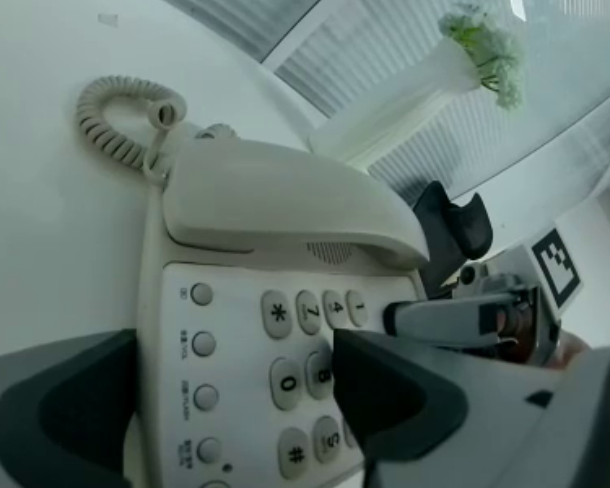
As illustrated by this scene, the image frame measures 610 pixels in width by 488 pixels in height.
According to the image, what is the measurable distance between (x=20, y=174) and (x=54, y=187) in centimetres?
1.9

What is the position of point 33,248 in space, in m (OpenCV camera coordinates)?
(-0.112, 0.005, 0.064)

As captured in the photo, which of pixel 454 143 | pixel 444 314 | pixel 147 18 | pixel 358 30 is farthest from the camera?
pixel 454 143

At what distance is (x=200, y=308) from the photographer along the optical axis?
9.2cm

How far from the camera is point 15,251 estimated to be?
0.057m

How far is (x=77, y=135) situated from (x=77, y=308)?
0.096 m

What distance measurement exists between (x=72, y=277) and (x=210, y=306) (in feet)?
0.211

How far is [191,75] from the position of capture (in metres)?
0.189

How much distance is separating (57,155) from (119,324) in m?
0.094

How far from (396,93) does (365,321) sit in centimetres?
27.2

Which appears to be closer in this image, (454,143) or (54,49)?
(54,49)

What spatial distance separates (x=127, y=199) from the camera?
0.108 metres

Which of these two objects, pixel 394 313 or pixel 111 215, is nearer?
pixel 111 215

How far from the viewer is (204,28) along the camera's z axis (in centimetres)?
25.4

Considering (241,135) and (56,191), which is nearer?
(56,191)

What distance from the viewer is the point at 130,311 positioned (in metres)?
0.094

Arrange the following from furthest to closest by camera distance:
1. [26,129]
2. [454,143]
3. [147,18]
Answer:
[454,143] > [147,18] > [26,129]

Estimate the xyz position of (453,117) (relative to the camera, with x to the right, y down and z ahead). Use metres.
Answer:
(0.460, -0.359, 0.661)

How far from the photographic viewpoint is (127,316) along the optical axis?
92 mm

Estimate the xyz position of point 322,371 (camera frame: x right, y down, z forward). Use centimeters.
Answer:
(0.9, 5.2, 9.8)

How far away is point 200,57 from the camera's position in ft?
0.703

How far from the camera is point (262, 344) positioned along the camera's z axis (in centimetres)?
8.5

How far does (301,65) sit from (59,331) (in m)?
0.542
